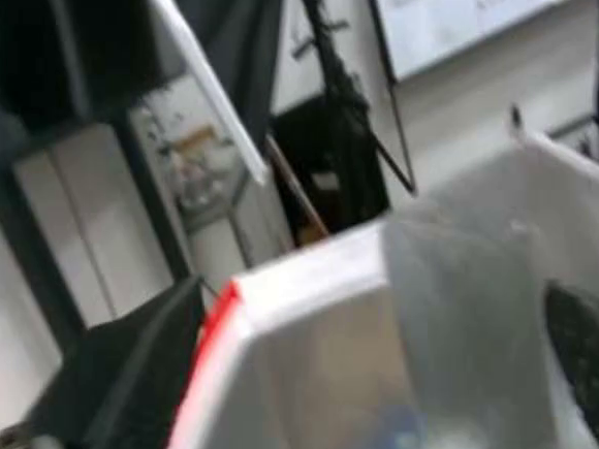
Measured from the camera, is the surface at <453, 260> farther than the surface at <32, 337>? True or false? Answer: false
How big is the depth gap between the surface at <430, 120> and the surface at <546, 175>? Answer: 92.1in
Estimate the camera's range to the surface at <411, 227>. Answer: 12.7in
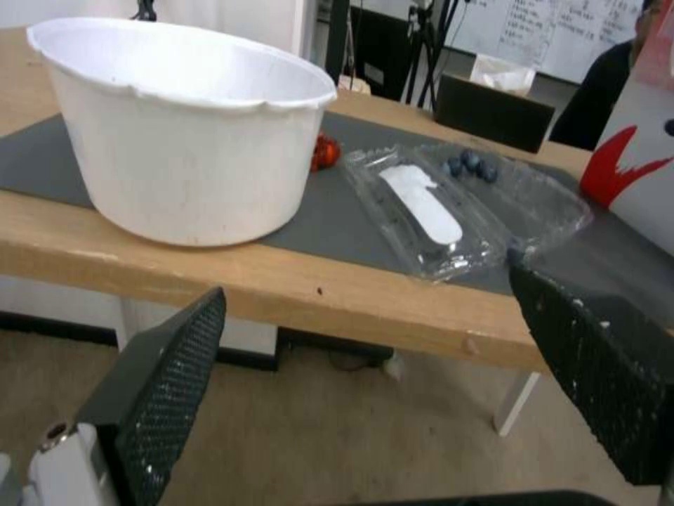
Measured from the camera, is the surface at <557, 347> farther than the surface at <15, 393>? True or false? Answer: false
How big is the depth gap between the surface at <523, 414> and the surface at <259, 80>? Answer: 37.3in
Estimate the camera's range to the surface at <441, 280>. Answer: 11.9in
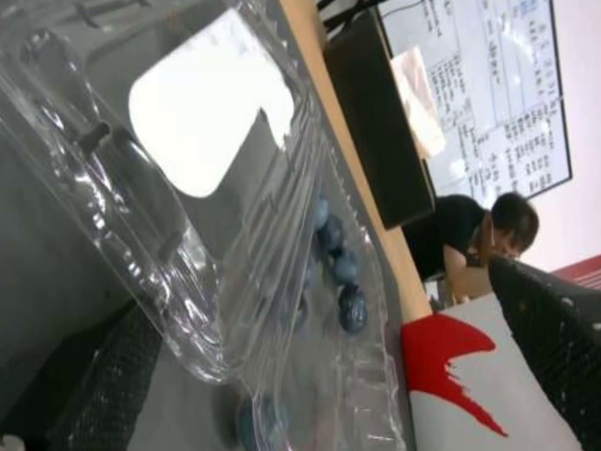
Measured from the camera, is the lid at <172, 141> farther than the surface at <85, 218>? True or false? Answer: true
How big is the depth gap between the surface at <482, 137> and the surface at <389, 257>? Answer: 84.7in
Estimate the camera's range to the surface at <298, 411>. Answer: 7.6in
